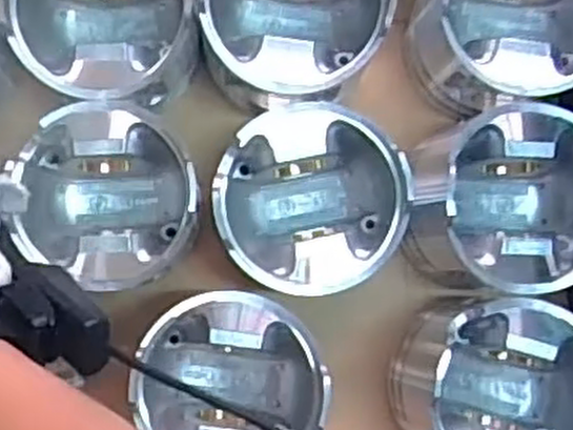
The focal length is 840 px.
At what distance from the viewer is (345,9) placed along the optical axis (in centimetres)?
55.0

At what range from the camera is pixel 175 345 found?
51.8cm

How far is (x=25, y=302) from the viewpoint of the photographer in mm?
407

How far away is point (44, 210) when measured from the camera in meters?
0.511

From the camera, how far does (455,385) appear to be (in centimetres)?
55.1

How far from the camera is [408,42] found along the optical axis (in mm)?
583

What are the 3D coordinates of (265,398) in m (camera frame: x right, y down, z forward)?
(-0.014, 0.119, 0.536)

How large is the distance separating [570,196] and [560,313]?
81mm

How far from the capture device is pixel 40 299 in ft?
1.348

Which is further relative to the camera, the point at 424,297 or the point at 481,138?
the point at 424,297

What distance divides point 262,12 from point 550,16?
18.7cm

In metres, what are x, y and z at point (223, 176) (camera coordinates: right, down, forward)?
(-0.038, -0.023, 0.492)

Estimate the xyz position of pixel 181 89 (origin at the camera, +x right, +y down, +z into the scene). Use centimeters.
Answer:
(-7.3, -8.6, 57.7)

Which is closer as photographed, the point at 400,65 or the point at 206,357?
the point at 206,357

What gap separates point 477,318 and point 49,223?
0.267 metres

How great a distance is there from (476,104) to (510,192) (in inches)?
2.54

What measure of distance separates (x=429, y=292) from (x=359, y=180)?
3.81 inches

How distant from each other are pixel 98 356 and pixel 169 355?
0.116m

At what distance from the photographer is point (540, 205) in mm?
565

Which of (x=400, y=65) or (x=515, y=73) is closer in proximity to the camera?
(x=515, y=73)

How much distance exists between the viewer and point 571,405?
53.0 centimetres
